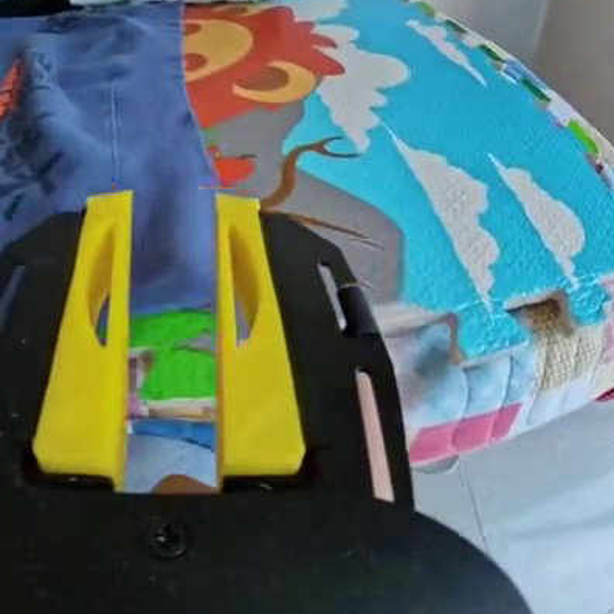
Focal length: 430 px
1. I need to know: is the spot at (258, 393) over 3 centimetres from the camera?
yes
